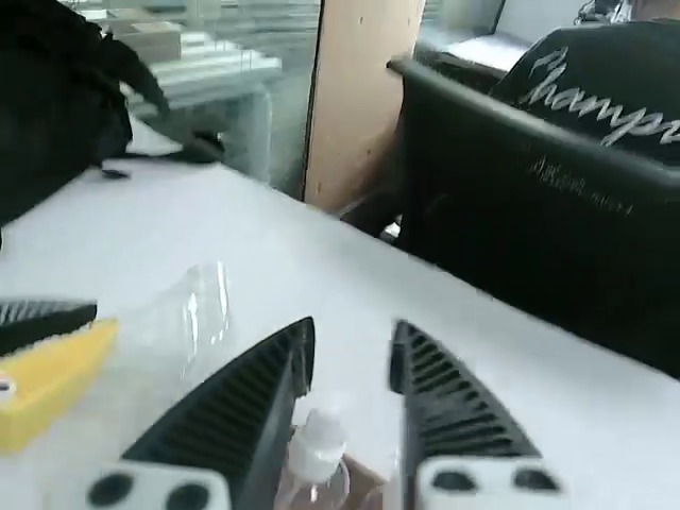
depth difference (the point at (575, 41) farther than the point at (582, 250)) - 7 inches
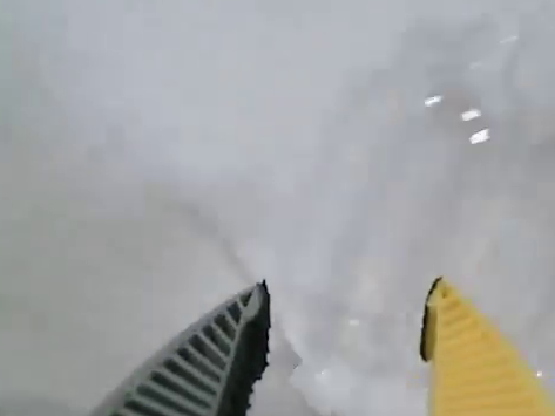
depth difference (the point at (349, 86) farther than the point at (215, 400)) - 4 inches
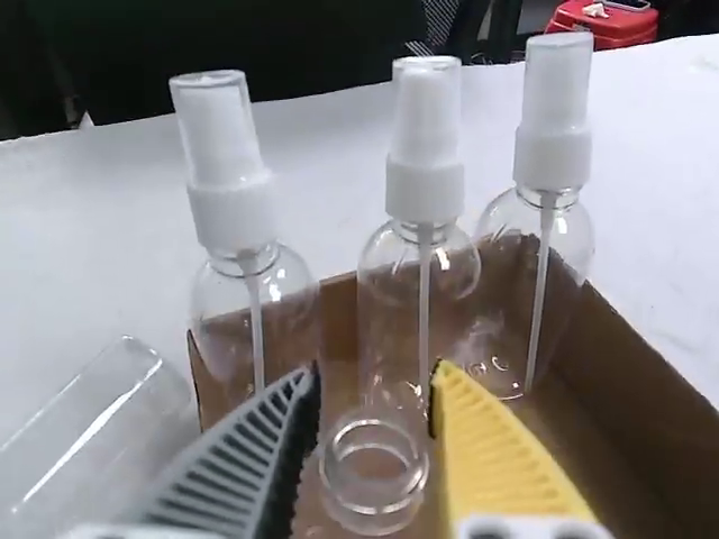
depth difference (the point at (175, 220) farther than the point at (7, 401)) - 3 inches
